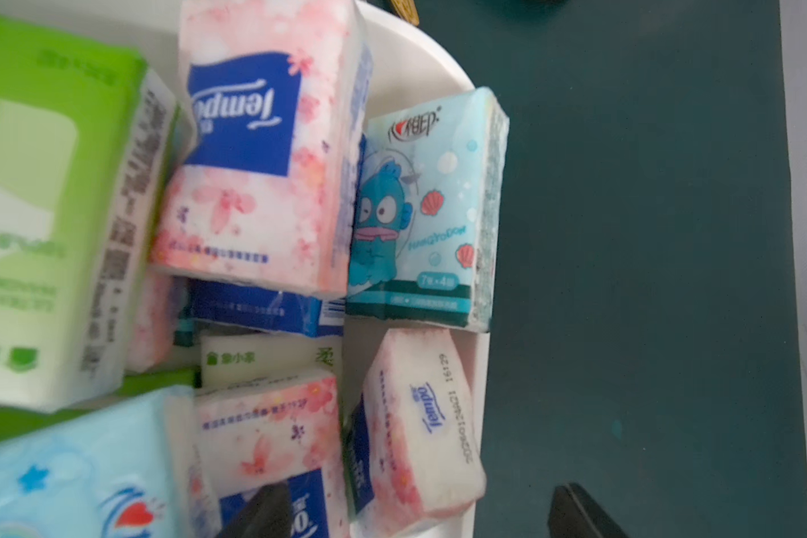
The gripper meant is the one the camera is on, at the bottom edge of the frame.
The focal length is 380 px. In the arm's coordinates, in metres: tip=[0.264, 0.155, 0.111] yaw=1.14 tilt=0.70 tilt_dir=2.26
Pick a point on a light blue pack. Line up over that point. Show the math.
Light blue pack: at (3, 522)
Going straight down, the gripper lands at: (402, 488)
Error right in the image ≈ -0.087 m
Error up in the image ≈ 0.005 m (as if seen from straight overhead; perspective puts the point's pixel below the landing spot)
Image right, in the arm's axes = (cos(yaw), sin(yaw)) = (cos(1.14), sin(1.14)) = (0.418, 0.909)
Image up, in the arm's axes = (-sin(yaw), cos(yaw)) = (-0.909, 0.418)
Move = error right × image right + error up × image up = -0.087 × (0.418, 0.909) + 0.005 × (-0.909, 0.418) = (-0.041, -0.077) m
New position = tip + move = (0.264, 0.155) + (-0.041, -0.077) = (0.223, 0.078) m
Distance to move = √((-0.041)² + (-0.077)²) = 0.087 m
Already lined up (within 0.02 m)? 0.087 ≥ 0.02, so no
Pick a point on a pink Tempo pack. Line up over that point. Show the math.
Pink Tempo pack: at (262, 154)
Going straight down, the gripper lands at: (402, 488)
Error right in the image ≈ -0.043 m
Error up in the image ≈ 0.085 m
Image right, in the arm's axes = (cos(yaw), sin(yaw)) = (cos(1.14), sin(1.14)) = (0.418, 0.909)
Image up, in the arm's axes = (-sin(yaw), cos(yaw)) = (-0.909, 0.418)
Move = error right × image right + error up × image up = -0.043 × (0.418, 0.909) + 0.085 × (-0.909, 0.418) = (-0.095, -0.004) m
New position = tip + move = (0.264, 0.155) + (-0.095, -0.004) = (0.169, 0.151) m
Distance to move = √((-0.095)² + (-0.004)²) = 0.095 m
Already lined up (within 0.02 m)? 0.095 ≥ 0.02, so no
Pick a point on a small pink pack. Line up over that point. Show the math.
Small pink pack: at (416, 433)
Going straight down, the gripper lands at: (402, 488)
Error right in the image ≈ 0.005 m
Error up in the image ≈ 0.015 m
Image right, in the arm's axes = (cos(yaw), sin(yaw)) = (cos(1.14), sin(1.14)) = (0.418, 0.909)
Image up, in the arm's axes = (-sin(yaw), cos(yaw)) = (-0.909, 0.418)
Move = error right × image right + error up × image up = 0.005 × (0.418, 0.909) + 0.015 × (-0.909, 0.418) = (-0.012, 0.011) m
New position = tip + move = (0.264, 0.155) + (-0.012, 0.011) = (0.252, 0.166) m
Distance to move = √((-0.012)² + 0.011²) = 0.016 m
Already lined up (within 0.02 m)? 0.016 < 0.02, so yes
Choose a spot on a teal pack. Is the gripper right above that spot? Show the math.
Teal pack: at (424, 208)
Going straight down, the gripper lands at: (402, 488)
Error right in the image ≈ 0.009 m
Error up in the image ≈ 0.084 m
Image right, in the arm's axes = (cos(yaw), sin(yaw)) = (cos(1.14), sin(1.14)) = (0.418, 0.909)
Image up, in the arm's axes = (-sin(yaw), cos(yaw)) = (-0.909, 0.418)
Move = error right × image right + error up × image up = 0.009 × (0.418, 0.909) + 0.084 × (-0.909, 0.418) = (-0.073, 0.043) m
New position = tip + move = (0.264, 0.155) + (-0.073, 0.043) = (0.191, 0.198) m
Distance to move = √((-0.073)² + 0.043²) = 0.085 m
Lined up (within 0.02 m)? 0.085 ≥ 0.02, so no
